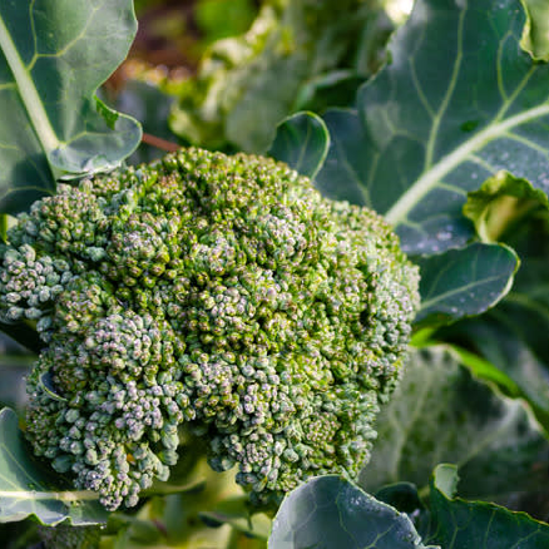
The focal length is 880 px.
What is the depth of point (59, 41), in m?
0.309
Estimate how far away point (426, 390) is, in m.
0.377
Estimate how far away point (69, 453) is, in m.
0.280
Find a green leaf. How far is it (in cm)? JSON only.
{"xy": [464, 436], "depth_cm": 37.1}
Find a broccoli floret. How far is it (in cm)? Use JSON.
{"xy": [204, 322], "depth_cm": 28.6}
